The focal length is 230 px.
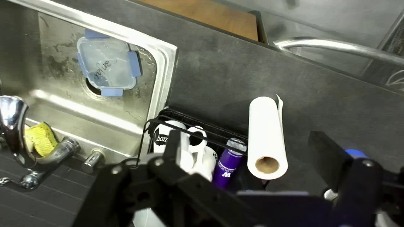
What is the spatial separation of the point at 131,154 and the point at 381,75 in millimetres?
1238

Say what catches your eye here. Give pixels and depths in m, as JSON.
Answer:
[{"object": "purple bottle", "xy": [225, 166], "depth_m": 0.558}]

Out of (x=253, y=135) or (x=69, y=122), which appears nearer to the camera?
(x=253, y=135)

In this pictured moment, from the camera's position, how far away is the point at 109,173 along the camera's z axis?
0.101 metres

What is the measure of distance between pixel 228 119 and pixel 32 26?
66.6 centimetres

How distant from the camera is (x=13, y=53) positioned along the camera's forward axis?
0.731 m

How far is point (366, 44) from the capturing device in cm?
124.1

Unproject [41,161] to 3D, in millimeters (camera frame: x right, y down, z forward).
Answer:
(-455, 138, 653)

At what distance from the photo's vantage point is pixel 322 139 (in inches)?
5.58

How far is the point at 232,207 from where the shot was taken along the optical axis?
0.077 m

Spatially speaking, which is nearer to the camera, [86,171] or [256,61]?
[256,61]

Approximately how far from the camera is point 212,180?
591 mm

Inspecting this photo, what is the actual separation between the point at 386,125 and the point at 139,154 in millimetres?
621

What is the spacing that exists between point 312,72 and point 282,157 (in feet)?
0.765

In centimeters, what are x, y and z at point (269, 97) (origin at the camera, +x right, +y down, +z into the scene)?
(16.1, -3.9, 55.5)

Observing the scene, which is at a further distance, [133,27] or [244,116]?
[244,116]

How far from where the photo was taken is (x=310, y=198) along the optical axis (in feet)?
0.306

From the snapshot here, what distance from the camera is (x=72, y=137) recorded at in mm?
742
